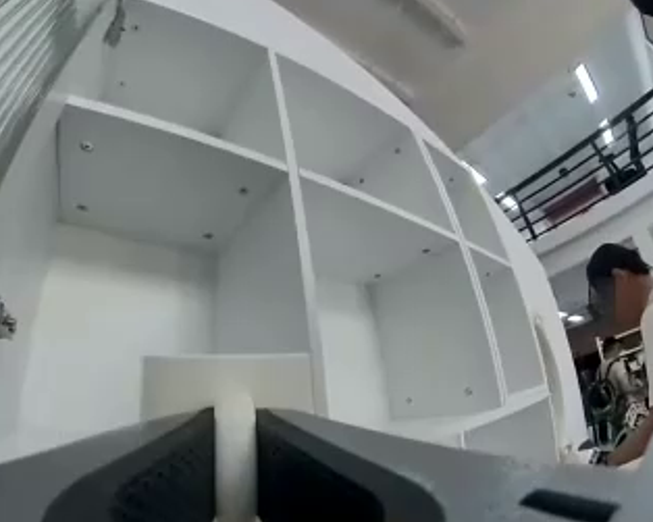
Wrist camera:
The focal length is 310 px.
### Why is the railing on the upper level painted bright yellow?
The railing on the upper level is black, not yellow.

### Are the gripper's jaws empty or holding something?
Holding something

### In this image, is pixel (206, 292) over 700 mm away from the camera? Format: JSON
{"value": false}

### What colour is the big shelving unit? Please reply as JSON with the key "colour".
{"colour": "white"}

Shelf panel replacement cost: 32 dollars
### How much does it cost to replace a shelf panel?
32 dollars

